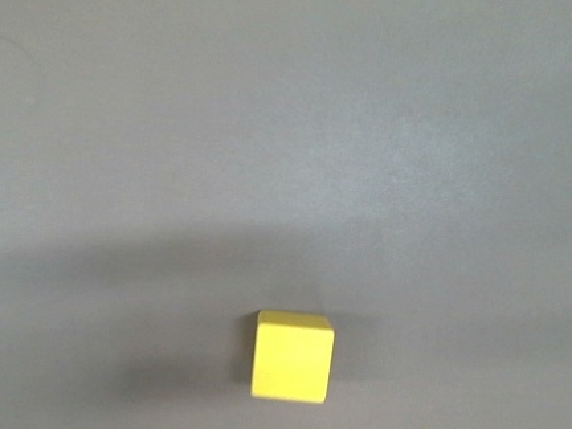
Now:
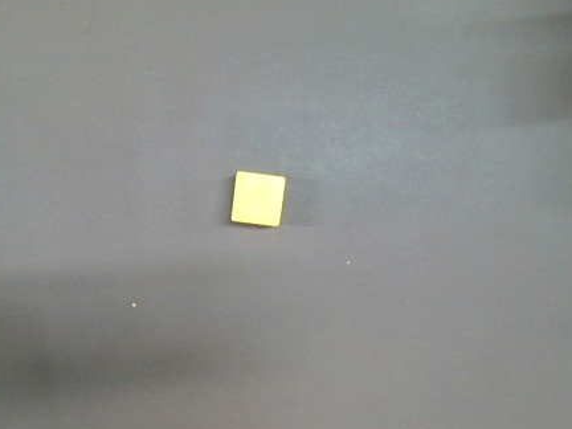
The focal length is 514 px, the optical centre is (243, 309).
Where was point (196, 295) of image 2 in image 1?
out of view
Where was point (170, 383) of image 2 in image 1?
out of view
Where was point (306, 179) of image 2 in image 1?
[362, 314]
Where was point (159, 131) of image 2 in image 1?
[142, 253]
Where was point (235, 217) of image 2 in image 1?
[257, 389]
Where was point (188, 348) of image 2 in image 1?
out of view
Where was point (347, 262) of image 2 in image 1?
out of view
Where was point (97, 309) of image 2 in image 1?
out of view
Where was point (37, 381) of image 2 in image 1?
out of view
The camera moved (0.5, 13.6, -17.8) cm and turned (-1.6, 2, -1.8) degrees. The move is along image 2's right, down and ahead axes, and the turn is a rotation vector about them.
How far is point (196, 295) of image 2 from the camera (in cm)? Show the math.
Match in image 1: out of view, so can't triangulate
Estimated depth ~ 58.3 cm
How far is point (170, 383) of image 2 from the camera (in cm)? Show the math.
Match in image 1: out of view, so can't triangulate
Estimated depth ~ 60.7 cm
